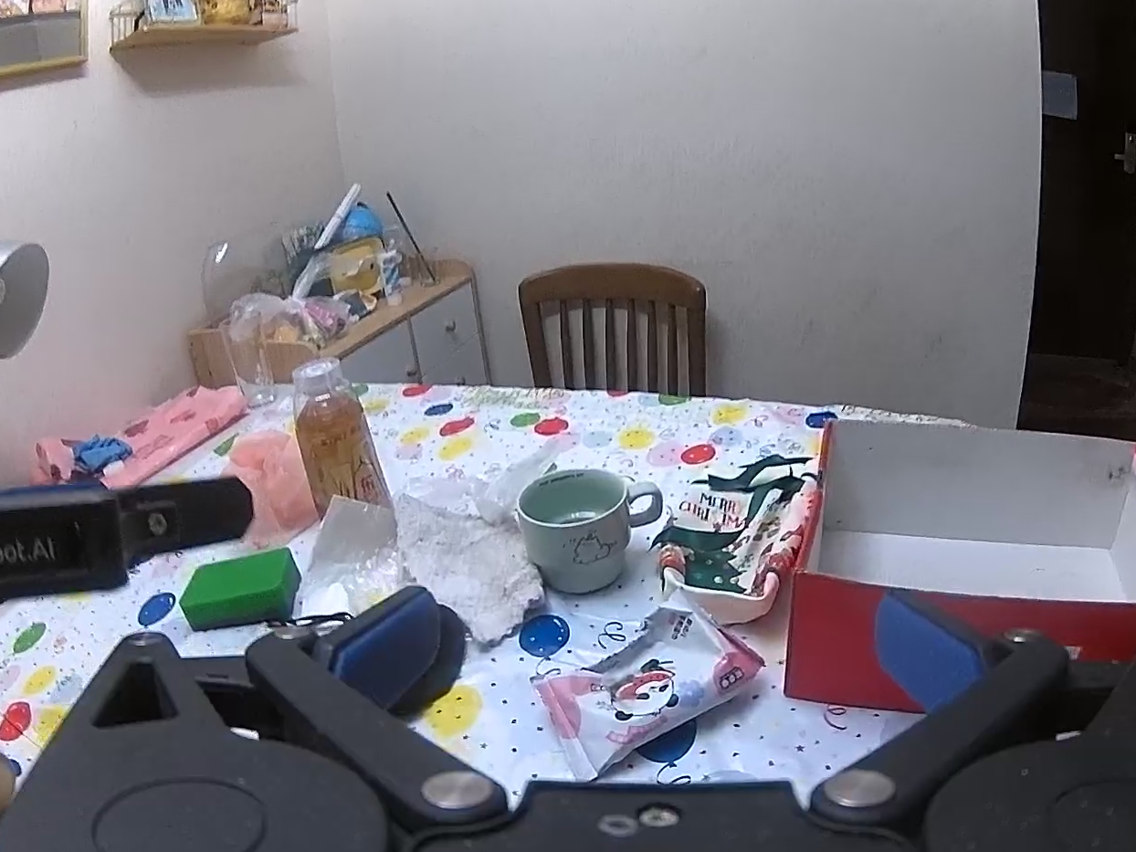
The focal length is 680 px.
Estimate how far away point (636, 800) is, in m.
0.06
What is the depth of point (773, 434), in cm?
75.4
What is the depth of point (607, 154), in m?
1.38
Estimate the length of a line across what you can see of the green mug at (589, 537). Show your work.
Physical size ≈ 10.5 cm
Edges: (589, 468), (589, 593)
Size in pixels = 593 - 468 = 125 px
